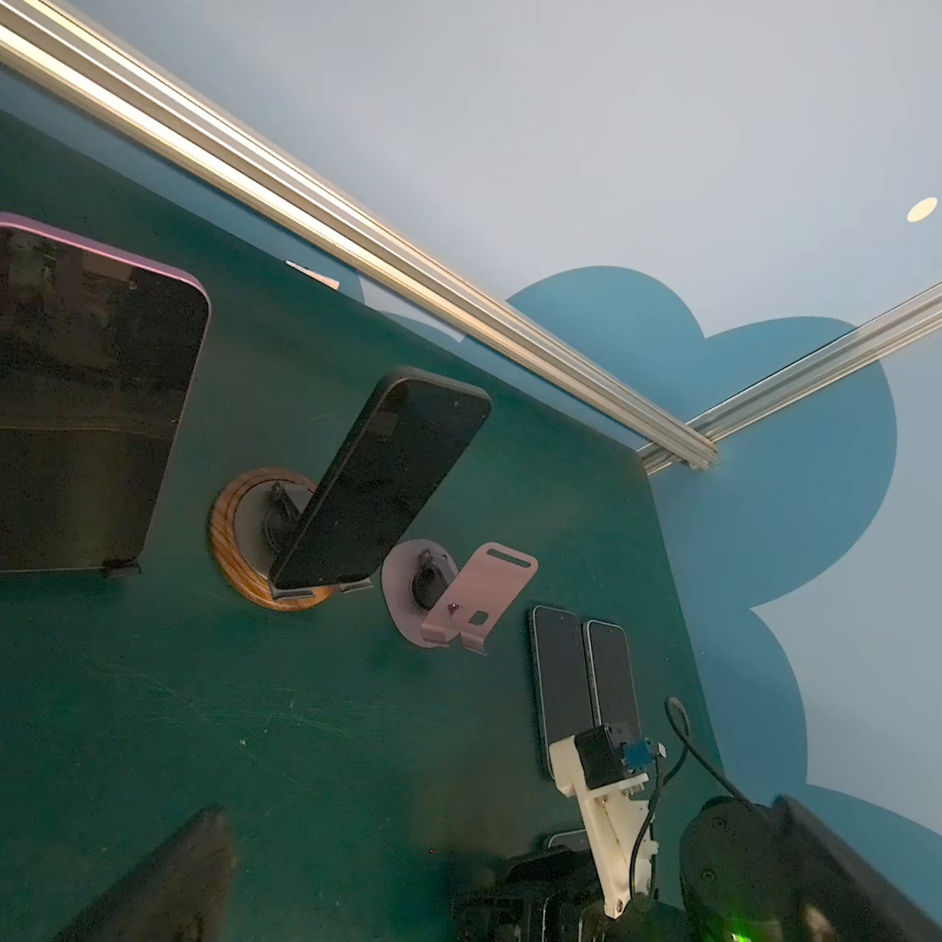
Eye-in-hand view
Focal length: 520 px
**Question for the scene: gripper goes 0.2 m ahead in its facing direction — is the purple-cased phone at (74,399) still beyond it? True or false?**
false

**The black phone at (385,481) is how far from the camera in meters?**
roughly 0.274 m

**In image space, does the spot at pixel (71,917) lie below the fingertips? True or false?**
true

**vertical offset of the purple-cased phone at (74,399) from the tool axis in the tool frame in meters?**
up 0.037 m

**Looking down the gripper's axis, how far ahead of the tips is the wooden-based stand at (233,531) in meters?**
roughly 0.225 m

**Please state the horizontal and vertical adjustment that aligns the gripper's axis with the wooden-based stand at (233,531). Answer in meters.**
left 0.158 m, down 0.060 m

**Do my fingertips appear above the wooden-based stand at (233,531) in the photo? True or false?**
false

